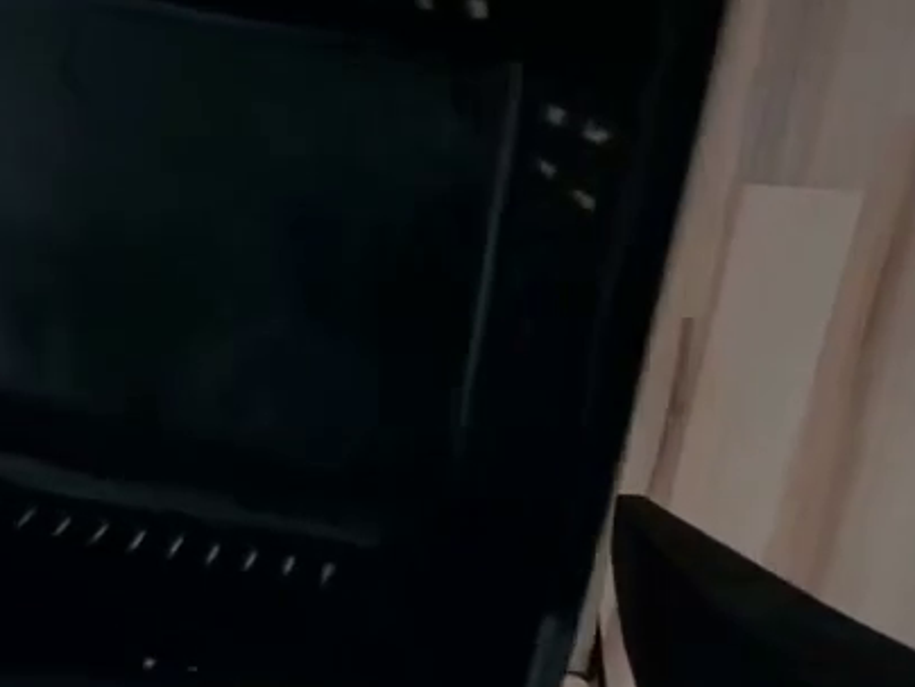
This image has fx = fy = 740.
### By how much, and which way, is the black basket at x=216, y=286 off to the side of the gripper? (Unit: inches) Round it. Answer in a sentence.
Measured left/right from the fingertips, the black basket at x=216, y=286 sits 4 in to the left.

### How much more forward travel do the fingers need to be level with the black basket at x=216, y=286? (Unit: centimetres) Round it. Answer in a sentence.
To be level with the black basket at x=216, y=286, the gripper must still advance 11 cm.

